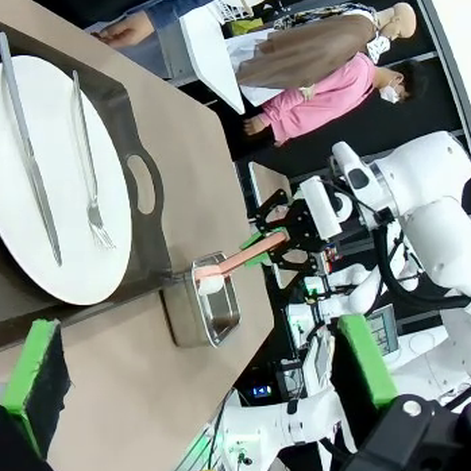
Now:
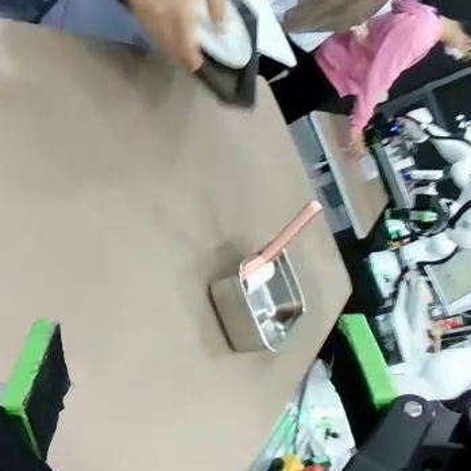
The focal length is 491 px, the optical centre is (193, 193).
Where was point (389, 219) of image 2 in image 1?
[308, 276]
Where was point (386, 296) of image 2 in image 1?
[299, 347]
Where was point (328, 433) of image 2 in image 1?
[241, 458]
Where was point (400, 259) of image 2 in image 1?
[315, 313]
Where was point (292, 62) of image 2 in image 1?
[240, 110]
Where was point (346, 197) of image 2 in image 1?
hidden
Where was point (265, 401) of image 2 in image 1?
[198, 401]
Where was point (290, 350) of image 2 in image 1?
[221, 361]
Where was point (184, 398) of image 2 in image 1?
[132, 376]
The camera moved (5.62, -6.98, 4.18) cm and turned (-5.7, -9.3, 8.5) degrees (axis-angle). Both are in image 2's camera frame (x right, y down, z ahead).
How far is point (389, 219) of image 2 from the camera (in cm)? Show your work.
Same point in image 1: (308, 276)
Lens distortion: too large to triangulate
Depth by eye: about 285.1 cm
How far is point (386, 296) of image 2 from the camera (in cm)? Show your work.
Same point in image 1: (299, 347)
Lens distortion: too large to triangulate
Depth by eye: about 205.0 cm
